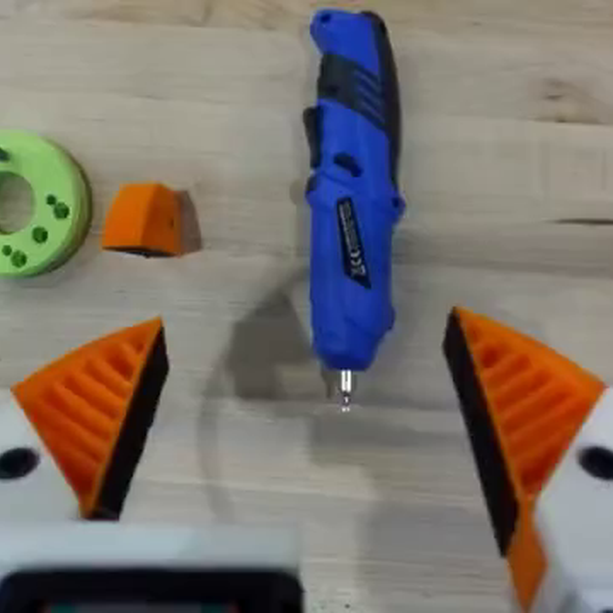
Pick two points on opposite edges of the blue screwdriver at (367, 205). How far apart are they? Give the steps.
Real size ≈ 5.6 cm
Opposite edges: (309, 207), (404, 204)
Size in the image = √((404 - 309)² + (207 - 204)²) = 95 px
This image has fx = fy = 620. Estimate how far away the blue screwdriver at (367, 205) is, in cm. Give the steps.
Depth = focal length · real size / size in the image = 620 · 5.6 / 95 = 36.5 cm
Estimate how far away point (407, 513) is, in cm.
38.5
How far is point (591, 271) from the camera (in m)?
0.378
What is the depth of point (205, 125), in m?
0.386
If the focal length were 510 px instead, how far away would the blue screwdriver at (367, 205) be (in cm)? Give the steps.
Depth = focal length · real size / size in the image = 510 · 5.6 / 95 = 30.1 cm
